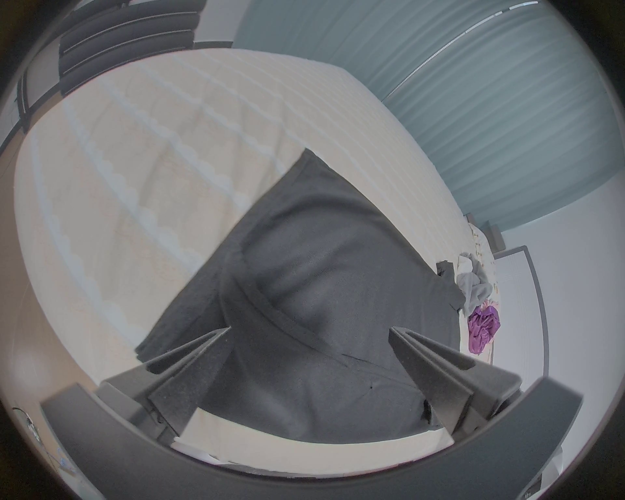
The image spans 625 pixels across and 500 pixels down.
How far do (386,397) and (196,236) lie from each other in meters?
0.302

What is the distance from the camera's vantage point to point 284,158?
0.696 ft

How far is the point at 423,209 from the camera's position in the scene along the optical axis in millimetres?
451

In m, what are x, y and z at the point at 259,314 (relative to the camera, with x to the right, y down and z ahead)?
(-0.043, 0.054, 0.133)

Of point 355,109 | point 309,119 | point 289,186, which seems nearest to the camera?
point 289,186

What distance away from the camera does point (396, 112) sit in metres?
1.016

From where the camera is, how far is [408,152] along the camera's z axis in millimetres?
602

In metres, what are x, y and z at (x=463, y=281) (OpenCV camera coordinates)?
(0.510, 0.108, 0.444)

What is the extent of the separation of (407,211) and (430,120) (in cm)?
126.2

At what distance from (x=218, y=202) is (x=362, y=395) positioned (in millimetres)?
268

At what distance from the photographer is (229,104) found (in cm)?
19.2

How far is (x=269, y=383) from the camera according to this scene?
0.388 feet

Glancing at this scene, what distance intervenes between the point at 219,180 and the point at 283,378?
20.0cm

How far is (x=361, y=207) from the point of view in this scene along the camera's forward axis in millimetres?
252

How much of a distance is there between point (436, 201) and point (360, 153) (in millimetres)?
474

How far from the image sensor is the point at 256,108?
219 millimetres

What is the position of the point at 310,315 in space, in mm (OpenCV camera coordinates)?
(-1, 64, 158)

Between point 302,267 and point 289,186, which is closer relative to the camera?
point 302,267

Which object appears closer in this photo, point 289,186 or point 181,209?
point 181,209

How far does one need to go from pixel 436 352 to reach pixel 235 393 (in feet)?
0.472

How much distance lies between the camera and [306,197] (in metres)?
0.200

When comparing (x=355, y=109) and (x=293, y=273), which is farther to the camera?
(x=355, y=109)

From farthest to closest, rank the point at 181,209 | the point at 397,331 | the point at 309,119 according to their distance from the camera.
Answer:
the point at 309,119 > the point at 181,209 > the point at 397,331
